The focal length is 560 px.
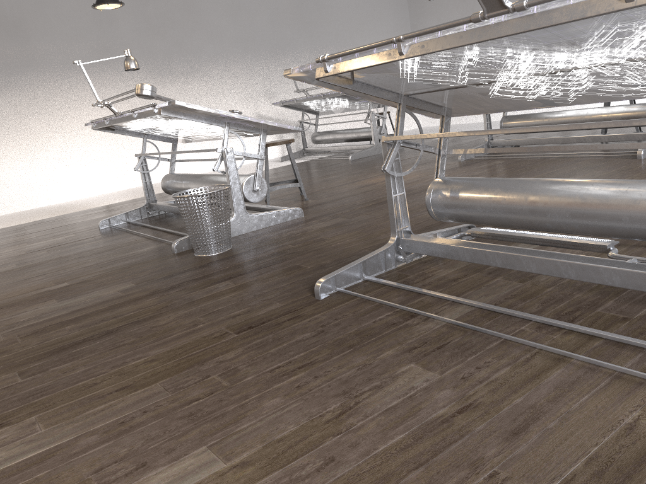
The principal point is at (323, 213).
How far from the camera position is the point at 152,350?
1969 mm

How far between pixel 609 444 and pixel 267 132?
3.20m

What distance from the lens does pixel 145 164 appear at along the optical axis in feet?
16.5

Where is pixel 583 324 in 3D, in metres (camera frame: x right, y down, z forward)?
(0.77, 0.33, 1.65)

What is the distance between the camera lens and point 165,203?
4.82m

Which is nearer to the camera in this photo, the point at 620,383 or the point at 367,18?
the point at 620,383

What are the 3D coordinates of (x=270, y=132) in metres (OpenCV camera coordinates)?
(-0.37, -0.57, 3.97)

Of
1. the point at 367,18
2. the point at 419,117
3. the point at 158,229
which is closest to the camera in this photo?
the point at 158,229

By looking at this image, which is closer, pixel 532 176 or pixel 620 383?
pixel 620 383

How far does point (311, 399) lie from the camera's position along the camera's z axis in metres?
1.47

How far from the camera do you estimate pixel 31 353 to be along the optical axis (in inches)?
83.9

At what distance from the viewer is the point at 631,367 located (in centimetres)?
139

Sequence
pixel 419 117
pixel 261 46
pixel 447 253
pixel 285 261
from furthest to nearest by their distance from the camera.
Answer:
1. pixel 419 117
2. pixel 261 46
3. pixel 285 261
4. pixel 447 253

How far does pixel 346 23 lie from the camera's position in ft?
34.1

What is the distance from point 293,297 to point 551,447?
1300 mm

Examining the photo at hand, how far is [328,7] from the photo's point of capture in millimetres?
10142

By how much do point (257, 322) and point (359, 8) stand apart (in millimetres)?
9556

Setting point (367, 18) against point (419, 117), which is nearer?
point (367, 18)

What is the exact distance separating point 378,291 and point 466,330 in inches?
20.7

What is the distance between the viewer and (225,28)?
8.99 meters

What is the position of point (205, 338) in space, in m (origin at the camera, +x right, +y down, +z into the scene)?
(-0.42, 0.45, 2.01)

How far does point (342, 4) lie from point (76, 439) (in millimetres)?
9965

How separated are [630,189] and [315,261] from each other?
1473mm
